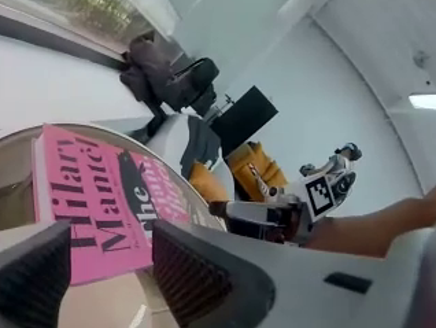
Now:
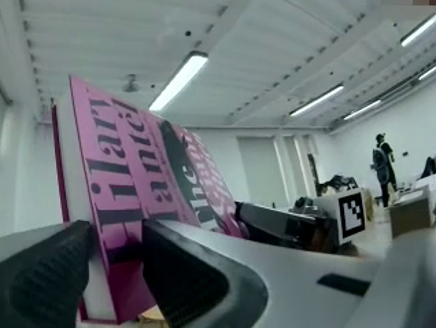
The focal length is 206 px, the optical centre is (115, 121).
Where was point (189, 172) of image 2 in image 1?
[142, 192]
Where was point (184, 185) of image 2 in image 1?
[133, 202]
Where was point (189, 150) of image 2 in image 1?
[146, 174]
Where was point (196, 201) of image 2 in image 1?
[144, 214]
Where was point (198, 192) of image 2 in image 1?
[147, 208]
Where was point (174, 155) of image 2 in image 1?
[129, 179]
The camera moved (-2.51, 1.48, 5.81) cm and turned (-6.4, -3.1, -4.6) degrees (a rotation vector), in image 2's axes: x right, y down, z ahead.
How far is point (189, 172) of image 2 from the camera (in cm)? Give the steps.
In image 1: (142, 192)
Lens distortion: small
Without the rotation = (142, 192) rotated by (6.4, 3.1, 4.6) degrees = (148, 170)
Disparity in x = 148 - 189 = -41 px
Pixels from centre = 148 - 115 = 33 px
Depth = (focal length · move right - pixels from centre · move ahead) / disparity = (206 · (-2.51) - 33 · 5.81) / (-41) = (-517.06 - 191.73) / (-41) = -708.79 / (-41) = 17.3 cm
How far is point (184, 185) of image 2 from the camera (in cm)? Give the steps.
In image 1: (133, 202)
Lens distortion: too large to triangulate
Depth by eye ≈ 15.1 cm
